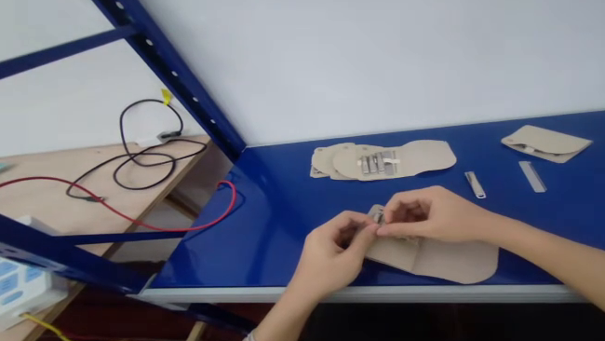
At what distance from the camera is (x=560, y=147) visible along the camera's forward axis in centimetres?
37.2

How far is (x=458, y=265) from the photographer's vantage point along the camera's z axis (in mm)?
278

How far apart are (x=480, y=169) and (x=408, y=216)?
168mm

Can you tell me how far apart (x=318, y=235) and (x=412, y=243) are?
11.3 cm

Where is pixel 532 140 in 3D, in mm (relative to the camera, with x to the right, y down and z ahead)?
(351, -63, 401)

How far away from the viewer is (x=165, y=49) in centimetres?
52.1

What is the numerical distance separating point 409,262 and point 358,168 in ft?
0.714

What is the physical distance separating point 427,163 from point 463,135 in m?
0.116

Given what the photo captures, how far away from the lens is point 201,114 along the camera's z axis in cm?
61.2

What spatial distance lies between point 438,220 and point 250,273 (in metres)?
0.501

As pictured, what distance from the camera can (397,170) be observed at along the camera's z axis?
44.3 cm

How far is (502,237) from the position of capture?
24.8 centimetres

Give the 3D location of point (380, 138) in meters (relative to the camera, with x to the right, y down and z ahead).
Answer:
(0.150, -0.080, 0.550)

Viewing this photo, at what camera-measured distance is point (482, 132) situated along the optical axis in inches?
18.21

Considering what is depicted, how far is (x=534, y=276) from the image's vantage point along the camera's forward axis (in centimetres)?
25.4

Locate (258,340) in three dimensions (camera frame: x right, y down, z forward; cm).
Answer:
(-4.0, 21.4, 27.6)

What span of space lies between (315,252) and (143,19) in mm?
496

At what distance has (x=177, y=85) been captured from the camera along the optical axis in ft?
1.849
